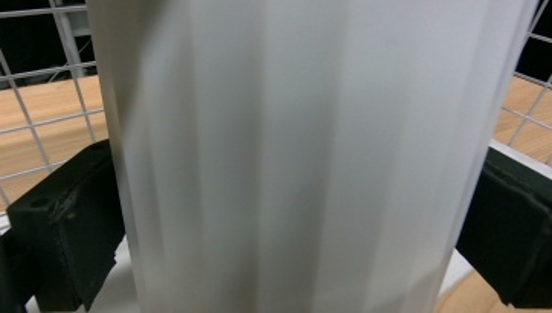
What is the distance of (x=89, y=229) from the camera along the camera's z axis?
0.234 ft

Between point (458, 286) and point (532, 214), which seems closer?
point (532, 214)

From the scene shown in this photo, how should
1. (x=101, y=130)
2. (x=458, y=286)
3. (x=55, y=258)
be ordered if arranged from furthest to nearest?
1. (x=101, y=130)
2. (x=458, y=286)
3. (x=55, y=258)

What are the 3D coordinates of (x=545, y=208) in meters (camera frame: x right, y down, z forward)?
(0.053, 0.010, 0.067)

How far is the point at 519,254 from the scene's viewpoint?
0.072 meters

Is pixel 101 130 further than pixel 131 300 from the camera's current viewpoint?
Yes

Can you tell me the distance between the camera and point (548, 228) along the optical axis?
0.066 metres

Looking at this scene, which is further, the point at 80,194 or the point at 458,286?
the point at 458,286

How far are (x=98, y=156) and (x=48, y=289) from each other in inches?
1.23

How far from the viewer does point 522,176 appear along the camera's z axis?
7.5cm

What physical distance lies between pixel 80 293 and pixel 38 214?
0.067 feet

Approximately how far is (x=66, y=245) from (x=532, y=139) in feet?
1.266

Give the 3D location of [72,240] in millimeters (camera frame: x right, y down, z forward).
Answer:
(-42, 17, 66)

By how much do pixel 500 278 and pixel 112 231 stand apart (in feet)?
0.303

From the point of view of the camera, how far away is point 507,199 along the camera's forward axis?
7.3cm

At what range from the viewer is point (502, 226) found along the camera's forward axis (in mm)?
75

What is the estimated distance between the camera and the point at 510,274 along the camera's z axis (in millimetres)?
74

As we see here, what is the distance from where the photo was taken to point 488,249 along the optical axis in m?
0.079

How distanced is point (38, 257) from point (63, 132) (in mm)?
249

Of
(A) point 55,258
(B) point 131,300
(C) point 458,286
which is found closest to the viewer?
(A) point 55,258

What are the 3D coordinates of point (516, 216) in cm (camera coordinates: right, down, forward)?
(5.1, 1.3, 7.2)

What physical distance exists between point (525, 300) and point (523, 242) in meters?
0.013

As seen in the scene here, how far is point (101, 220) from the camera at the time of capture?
7.6 cm
